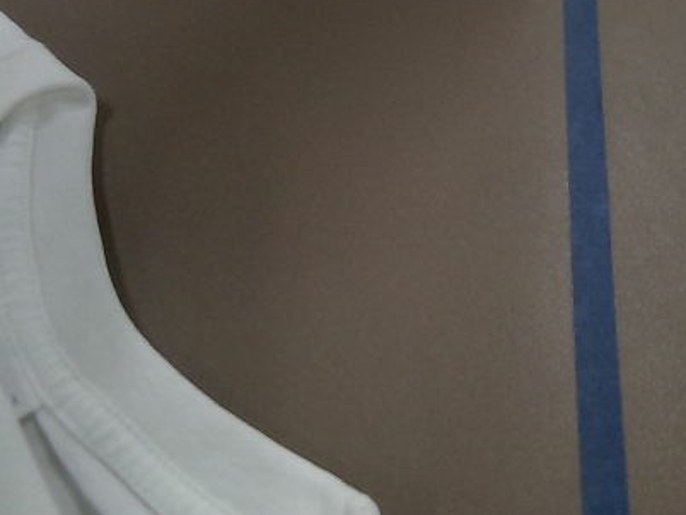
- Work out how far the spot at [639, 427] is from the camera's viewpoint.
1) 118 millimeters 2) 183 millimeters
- 2) 183 millimeters
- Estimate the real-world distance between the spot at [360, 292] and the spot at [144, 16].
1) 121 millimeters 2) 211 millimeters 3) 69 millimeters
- 1) 121 millimeters
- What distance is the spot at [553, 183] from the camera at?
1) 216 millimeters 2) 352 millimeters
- 1) 216 millimeters
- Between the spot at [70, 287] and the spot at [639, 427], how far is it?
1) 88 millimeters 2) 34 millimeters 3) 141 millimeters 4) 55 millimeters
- 3) 141 millimeters
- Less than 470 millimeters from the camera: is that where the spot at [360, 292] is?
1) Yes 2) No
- 1) Yes
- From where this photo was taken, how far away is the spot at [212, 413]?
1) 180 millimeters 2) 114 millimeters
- 1) 180 millimeters
